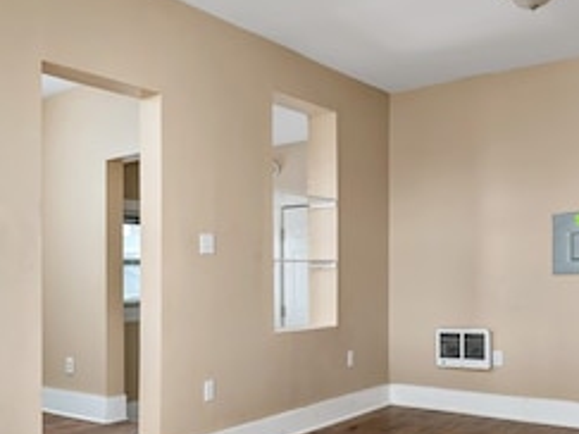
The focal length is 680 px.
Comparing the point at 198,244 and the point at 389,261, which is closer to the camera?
the point at 198,244

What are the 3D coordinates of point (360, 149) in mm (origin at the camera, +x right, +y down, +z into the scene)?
(523, -515, 5659)

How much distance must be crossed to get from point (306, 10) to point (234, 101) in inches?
25.5

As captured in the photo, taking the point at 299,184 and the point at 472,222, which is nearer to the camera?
the point at 472,222

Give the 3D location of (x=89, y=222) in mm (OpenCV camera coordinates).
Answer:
(-1646, 52, 5425)

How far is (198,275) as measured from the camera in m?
3.87

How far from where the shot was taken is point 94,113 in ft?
17.9

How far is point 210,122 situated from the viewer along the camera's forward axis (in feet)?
13.3

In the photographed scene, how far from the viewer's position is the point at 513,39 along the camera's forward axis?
489 centimetres

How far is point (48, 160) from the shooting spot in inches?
225

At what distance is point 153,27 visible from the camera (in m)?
3.68

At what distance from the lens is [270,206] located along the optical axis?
4535 mm

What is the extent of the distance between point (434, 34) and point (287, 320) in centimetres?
294

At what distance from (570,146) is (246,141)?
2.47m

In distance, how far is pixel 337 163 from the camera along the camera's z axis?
17.6 ft

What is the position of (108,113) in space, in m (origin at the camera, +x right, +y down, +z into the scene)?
(-1.45, -0.81, 5.36)

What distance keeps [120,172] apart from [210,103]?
5.36 ft

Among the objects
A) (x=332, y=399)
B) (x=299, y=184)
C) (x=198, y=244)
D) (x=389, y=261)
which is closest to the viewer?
(x=198, y=244)

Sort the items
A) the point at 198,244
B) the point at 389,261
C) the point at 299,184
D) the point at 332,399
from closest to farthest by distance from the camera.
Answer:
the point at 198,244 < the point at 332,399 < the point at 389,261 < the point at 299,184

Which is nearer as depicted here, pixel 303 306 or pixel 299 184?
pixel 303 306

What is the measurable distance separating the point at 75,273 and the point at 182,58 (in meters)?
2.38

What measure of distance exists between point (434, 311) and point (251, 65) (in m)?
2.59

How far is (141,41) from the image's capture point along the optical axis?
3.60 m
